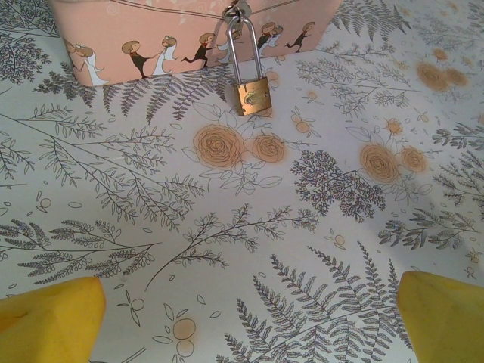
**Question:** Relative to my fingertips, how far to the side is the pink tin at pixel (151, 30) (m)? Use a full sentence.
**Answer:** Measured left/right from the fingertips, the pink tin at pixel (151, 30) sits 0.067 m left.

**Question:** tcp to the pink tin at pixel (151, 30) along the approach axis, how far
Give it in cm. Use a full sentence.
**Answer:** In the gripper's forward direction, the gap from the tips to the pink tin at pixel (151, 30) measures 15.8 cm.

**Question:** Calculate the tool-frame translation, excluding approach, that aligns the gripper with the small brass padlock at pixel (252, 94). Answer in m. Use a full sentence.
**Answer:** In gripper coordinates, pointing the fingers straight at the small brass padlock at pixel (252, 94) calls for a shift of 0.004 m right and 0.031 m up.

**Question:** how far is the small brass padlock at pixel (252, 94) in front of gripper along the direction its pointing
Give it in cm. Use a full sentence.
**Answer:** Along the gripper's pointing direction, the small brass padlock at pixel (252, 94) lies ahead of the fingertips by 17.5 cm.

